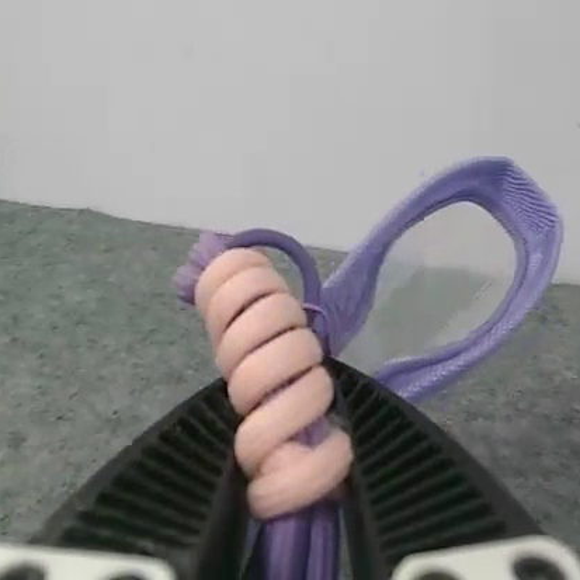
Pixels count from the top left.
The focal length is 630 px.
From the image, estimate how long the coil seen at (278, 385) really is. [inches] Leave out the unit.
1.8
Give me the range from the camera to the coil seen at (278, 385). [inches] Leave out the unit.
4.1
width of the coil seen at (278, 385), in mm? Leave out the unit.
16
